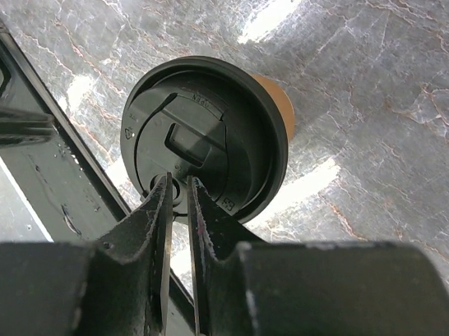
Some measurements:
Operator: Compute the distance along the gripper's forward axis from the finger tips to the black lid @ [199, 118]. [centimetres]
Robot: 1.7 centimetres or so.
